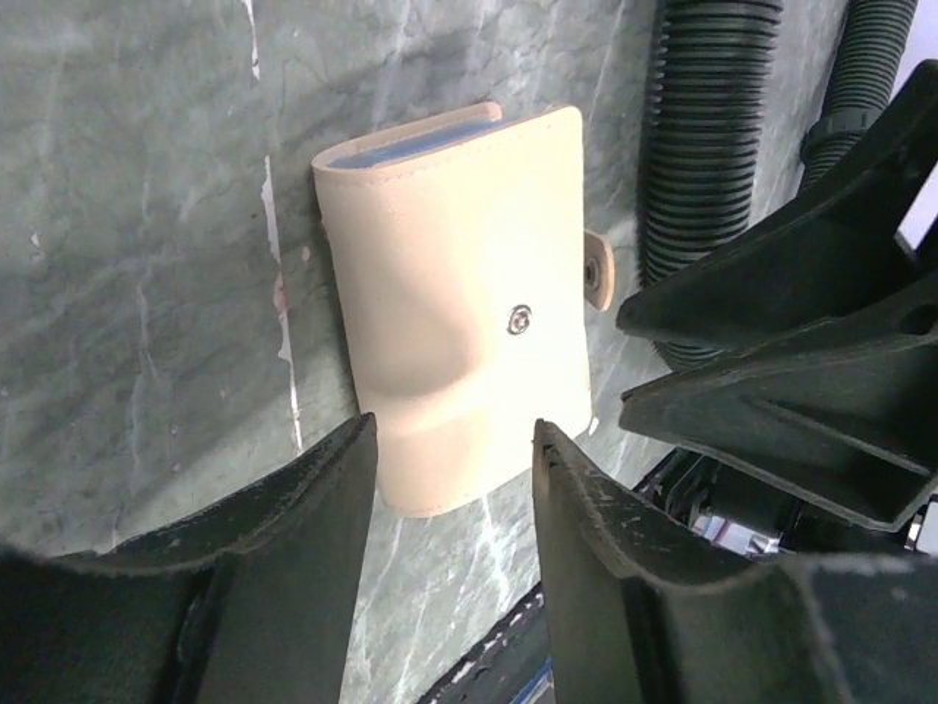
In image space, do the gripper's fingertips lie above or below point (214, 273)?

below

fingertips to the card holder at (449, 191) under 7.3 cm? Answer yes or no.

yes

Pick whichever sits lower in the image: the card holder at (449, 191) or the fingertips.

the fingertips

